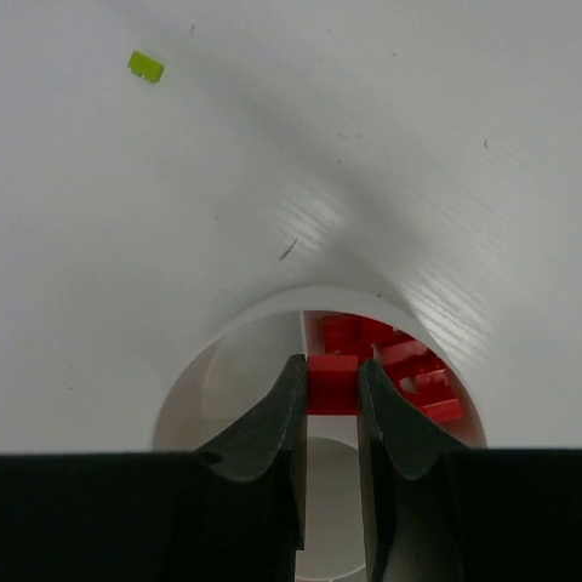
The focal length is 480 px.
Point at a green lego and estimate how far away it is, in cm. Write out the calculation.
Position in the image: (147, 67)
Edges: (129, 59), (161, 75)
Span in pixels = sqrt((161 - 129)**2 + (75 - 59)**2) = 36 px
Real span ~ 1.9 cm
Depth = focal length * real span / span in pixels = 480 * 1.9 / 36 = 25.3 cm
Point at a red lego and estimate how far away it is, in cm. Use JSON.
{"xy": [332, 383], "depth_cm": 13.7}
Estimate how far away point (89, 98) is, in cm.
26.9
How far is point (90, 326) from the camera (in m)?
0.292
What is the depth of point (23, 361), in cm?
29.6
